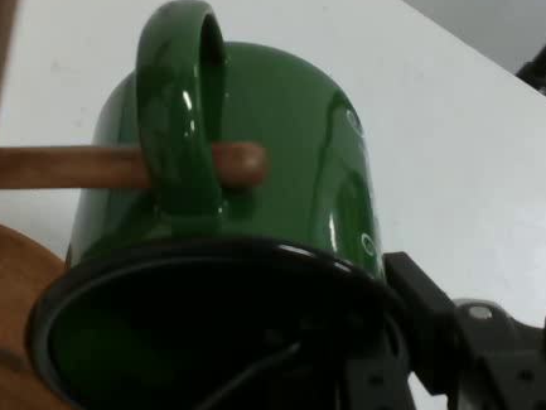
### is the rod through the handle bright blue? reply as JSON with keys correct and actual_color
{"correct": false, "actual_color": "brown"}

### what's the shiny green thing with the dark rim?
It's a green mug with a handle.

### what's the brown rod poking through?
the mug's handle

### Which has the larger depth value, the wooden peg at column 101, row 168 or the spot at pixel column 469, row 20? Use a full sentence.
Between the wooden peg at column 101, row 168 and the spot at pixel column 469, row 20, the greater distance from the camera belongs to the spot at pixel column 469, row 20.

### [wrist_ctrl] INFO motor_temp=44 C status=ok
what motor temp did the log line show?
The log line shows a motor temp of 44 C.

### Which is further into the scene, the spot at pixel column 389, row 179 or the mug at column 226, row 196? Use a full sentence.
Between the spot at pixel column 389, row 179 and the mug at column 226, row 196, the greater distance from the camera belongs to the spot at pixel column 389, row 179.

